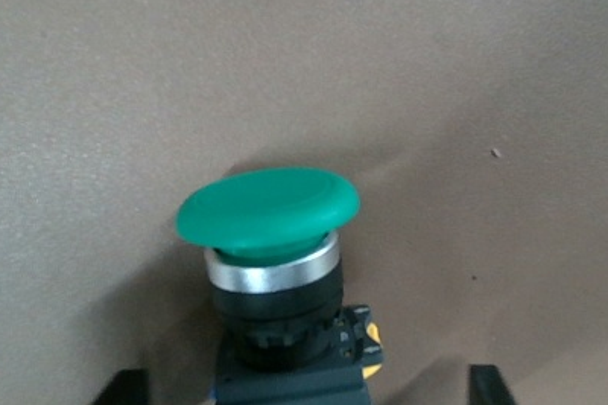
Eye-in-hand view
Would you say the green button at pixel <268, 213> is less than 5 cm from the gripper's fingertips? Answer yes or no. no
